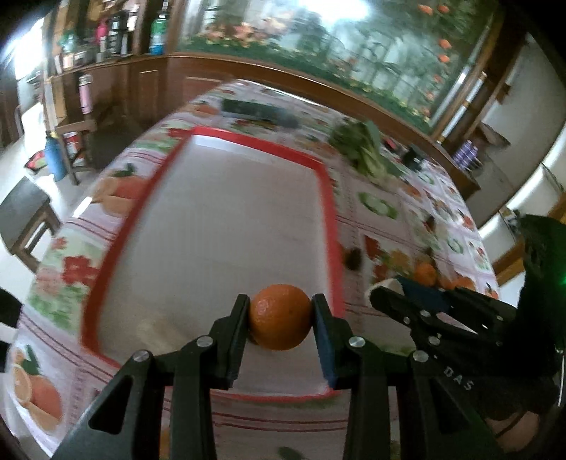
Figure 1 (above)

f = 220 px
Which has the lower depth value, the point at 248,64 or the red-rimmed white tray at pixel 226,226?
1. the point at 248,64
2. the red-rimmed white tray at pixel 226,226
2. the red-rimmed white tray at pixel 226,226
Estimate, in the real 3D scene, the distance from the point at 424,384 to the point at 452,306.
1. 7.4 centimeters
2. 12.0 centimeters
2. 12.0 centimeters
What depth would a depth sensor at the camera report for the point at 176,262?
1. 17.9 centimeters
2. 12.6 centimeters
1. 17.9 centimeters
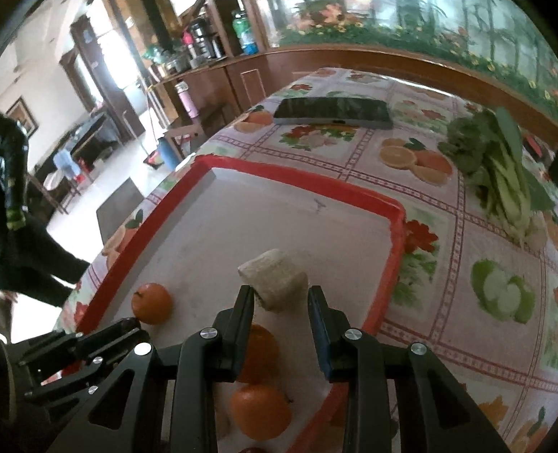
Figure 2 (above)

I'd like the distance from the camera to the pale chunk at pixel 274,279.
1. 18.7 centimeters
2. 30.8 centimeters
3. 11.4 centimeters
3. 11.4 centimeters
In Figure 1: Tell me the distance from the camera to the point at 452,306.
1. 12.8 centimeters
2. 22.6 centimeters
1. 12.8 centimeters
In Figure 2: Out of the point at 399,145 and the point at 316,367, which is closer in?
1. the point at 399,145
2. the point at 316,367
2. the point at 316,367
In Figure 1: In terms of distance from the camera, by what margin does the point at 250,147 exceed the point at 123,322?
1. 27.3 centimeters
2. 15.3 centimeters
2. 15.3 centimeters
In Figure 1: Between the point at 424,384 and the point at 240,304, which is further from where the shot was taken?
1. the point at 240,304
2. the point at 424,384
1. the point at 240,304
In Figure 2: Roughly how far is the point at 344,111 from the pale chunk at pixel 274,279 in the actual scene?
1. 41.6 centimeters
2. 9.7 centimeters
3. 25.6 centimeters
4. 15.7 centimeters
3. 25.6 centimeters
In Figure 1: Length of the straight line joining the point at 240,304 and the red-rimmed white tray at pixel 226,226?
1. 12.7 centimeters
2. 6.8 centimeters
1. 12.7 centimeters
